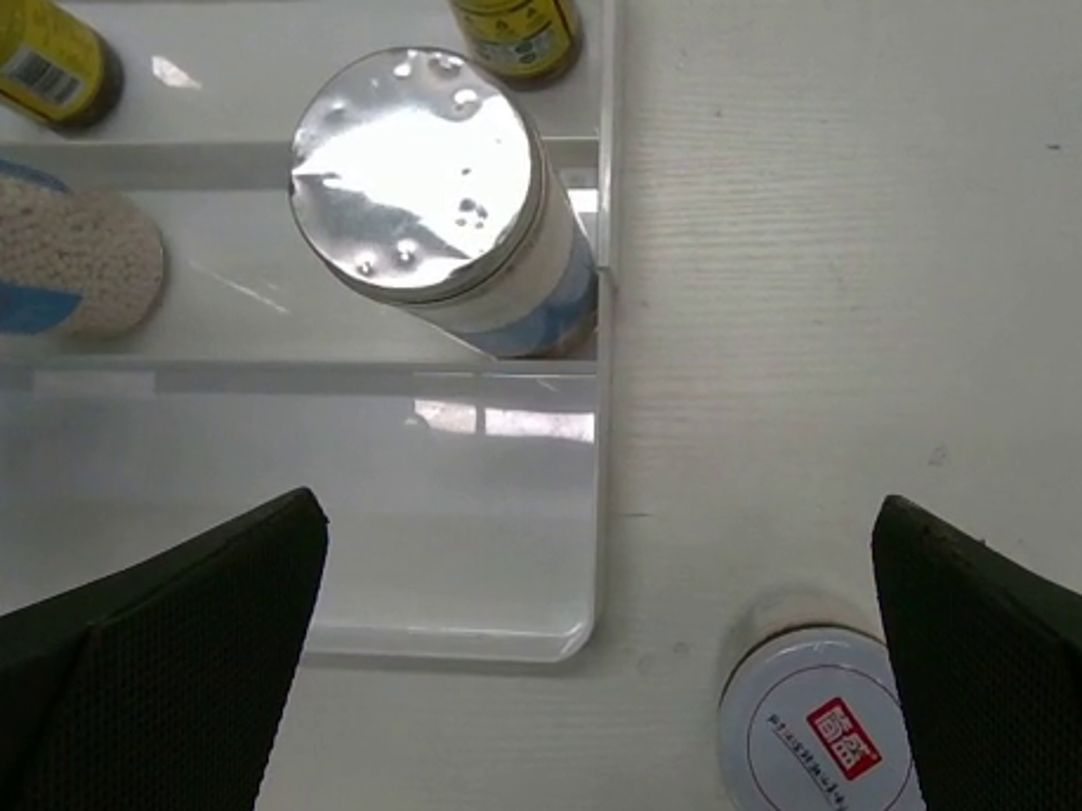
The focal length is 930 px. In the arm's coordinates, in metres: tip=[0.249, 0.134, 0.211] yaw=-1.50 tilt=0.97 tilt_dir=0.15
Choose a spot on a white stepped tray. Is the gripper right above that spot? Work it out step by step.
White stepped tray: at (45, 460)
Going straight down, the gripper lands at: (675, 503)
Offset right in the image ≈ -0.253 m
Offset up in the image ≈ 0.013 m
Image right, in the arm's axes = (cos(yaw), sin(yaw)) = (cos(-1.50), sin(-1.50)) = (0.071, -0.997)
Image up, in the arm's axes = (-sin(yaw), cos(yaw)) = (0.997, 0.071)
Move = offset right × image right + offset up × image up = -0.253 × (0.071, -0.997) + 0.013 × (0.997, 0.071) = (-0.005, 0.253) m
Target = tip + move = (0.249, 0.134) + (-0.005, 0.253) = (0.244, 0.387) m
Distance to move = √((-0.005)² + 0.253²) = 0.253 m
Lined up (within 0.02 m)? 0.253 ≥ 0.02, so no
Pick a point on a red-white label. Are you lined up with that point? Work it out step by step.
Red-white label: at (835, 724)
Going straight down, the gripper lands at: (675, 503)
Offset right in the image ≈ 0.049 m
Offset up in the image ≈ -0.059 m
Image right, in the arm's axes = (cos(yaw), sin(yaw)) = (cos(-1.50), sin(-1.50)) = (0.071, -0.997)
Image up, in the arm's axes = (-sin(yaw), cos(yaw)) = (0.997, 0.071)
Move = offset right × image right + offset up × image up = 0.049 × (0.071, -0.997) + (-0.059) × (0.997, 0.071) = (-0.055, -0.053) m
Target = tip + move = (0.249, 0.134) + (-0.055, -0.053) = (0.194, 0.081) m
Distance to move = √((-0.055)² + (-0.053)²) = 0.076 m
Lined up (within 0.02 m)? 0.076 ≥ 0.02, so no
